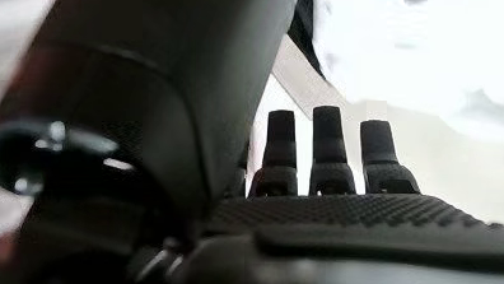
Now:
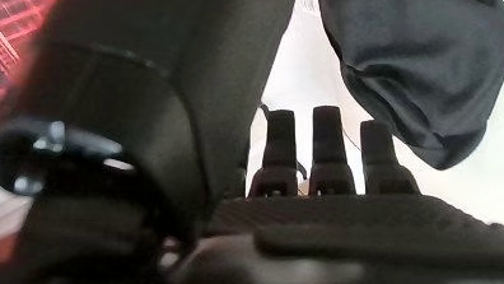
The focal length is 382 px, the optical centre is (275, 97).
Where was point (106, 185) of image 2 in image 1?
on the gripper
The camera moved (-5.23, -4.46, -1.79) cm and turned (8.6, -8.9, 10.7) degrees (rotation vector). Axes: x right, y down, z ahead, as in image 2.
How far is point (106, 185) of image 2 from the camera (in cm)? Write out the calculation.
In image 1: it moves with the camera, so can't triangulate
Depth by eye ≈ 6.4 cm
